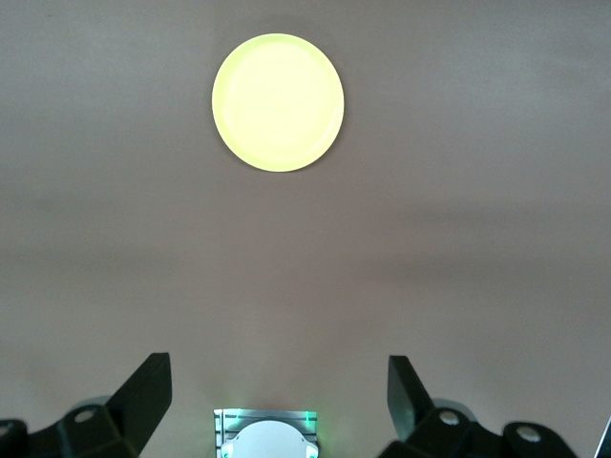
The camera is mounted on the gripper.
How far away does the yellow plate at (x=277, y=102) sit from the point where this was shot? 53.2 centimetres
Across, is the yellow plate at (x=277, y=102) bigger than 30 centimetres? no
